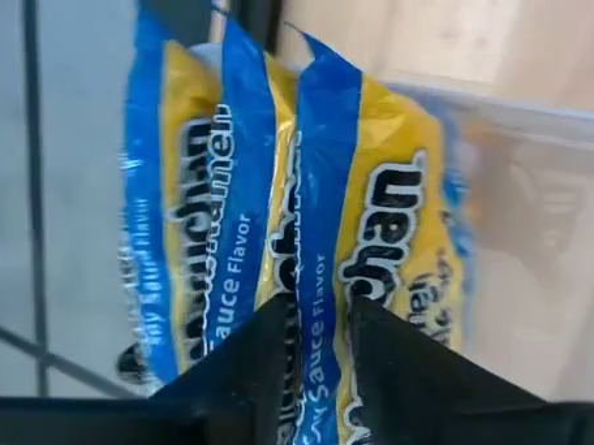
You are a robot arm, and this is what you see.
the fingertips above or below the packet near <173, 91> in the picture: Below
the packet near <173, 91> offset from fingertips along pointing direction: 3.9 cm
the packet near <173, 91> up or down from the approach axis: Up
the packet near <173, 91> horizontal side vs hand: Left
